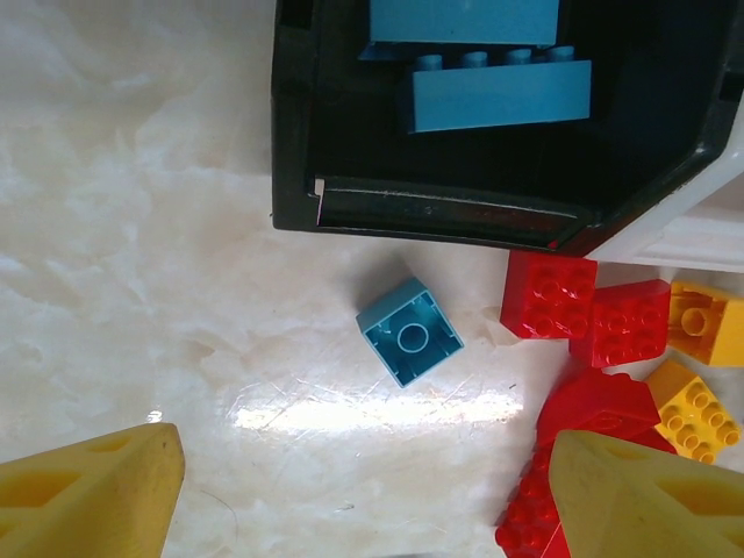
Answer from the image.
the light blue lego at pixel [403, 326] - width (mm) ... 31
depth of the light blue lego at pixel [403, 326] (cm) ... 18.5
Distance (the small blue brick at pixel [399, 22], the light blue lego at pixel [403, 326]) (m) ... 0.108
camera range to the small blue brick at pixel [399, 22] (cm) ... 14.3
